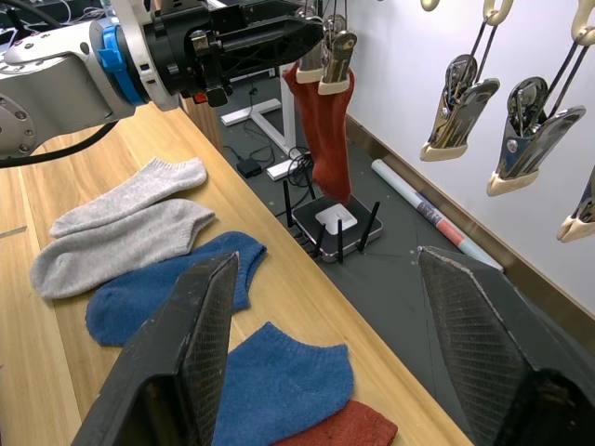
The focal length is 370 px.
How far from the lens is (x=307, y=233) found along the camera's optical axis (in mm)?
1191

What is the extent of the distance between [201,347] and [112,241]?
1.261ft

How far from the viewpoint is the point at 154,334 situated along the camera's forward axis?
6.7cm

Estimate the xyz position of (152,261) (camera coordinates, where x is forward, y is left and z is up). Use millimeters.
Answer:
(380, 151, -41)

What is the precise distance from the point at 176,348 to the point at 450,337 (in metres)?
0.063

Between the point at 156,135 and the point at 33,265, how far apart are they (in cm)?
26.7

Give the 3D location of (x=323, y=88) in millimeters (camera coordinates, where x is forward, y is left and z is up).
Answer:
(281, -21, 103)

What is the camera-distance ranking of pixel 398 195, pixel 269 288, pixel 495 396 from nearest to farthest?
pixel 495 396 < pixel 269 288 < pixel 398 195

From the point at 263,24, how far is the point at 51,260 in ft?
1.064

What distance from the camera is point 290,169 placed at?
1423mm

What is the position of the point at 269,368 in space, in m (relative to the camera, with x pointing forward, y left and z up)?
(0.303, 0.024, -0.122)

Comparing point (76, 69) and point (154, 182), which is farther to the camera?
point (154, 182)

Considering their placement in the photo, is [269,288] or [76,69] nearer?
[76,69]

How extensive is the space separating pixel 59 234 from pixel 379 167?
1.188 m

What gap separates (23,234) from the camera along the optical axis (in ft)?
1.403

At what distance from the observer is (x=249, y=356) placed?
311mm

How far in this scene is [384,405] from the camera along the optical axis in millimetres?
287

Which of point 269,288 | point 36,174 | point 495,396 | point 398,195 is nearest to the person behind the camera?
point 495,396

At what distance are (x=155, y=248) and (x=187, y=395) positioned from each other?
355 mm

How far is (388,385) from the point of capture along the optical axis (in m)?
0.297

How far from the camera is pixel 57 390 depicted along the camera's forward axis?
1.004ft

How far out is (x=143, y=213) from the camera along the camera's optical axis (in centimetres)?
42.0

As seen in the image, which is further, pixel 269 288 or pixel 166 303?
pixel 269 288
